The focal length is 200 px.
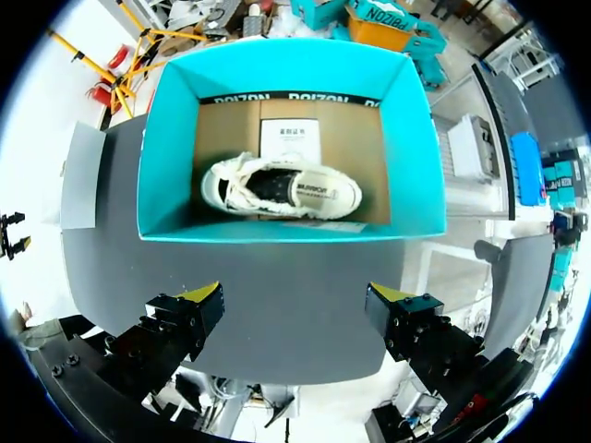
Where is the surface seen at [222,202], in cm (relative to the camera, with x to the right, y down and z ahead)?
(-11.7, -2.6, 29.1)

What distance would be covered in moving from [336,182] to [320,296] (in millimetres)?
214

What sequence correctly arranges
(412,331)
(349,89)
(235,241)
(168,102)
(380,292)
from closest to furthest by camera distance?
(412,331)
(380,292)
(235,241)
(168,102)
(349,89)

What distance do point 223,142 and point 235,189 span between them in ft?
0.470

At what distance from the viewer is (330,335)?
1.165ft

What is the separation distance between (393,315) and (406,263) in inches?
13.59

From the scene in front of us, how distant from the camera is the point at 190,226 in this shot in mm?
291

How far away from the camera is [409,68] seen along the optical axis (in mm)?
205

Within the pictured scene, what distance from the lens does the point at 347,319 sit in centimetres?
35.5

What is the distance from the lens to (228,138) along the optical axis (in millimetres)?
342

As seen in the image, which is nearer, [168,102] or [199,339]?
[199,339]

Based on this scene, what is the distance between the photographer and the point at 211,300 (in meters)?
0.097

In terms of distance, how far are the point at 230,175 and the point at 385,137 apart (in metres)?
0.301

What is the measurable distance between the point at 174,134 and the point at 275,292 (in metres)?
0.340

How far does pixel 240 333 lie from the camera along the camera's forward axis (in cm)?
35.1

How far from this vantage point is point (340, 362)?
35.8 centimetres

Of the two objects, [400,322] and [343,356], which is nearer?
[400,322]

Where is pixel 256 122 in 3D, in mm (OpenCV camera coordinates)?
(-78, -189, 343)

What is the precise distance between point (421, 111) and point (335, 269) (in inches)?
12.25

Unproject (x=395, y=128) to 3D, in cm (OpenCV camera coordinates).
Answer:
(18.1, -16.5, 29.5)

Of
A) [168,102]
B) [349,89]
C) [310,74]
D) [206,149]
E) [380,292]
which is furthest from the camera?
[206,149]

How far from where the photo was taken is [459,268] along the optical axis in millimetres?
462

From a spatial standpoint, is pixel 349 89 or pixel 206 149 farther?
pixel 206 149
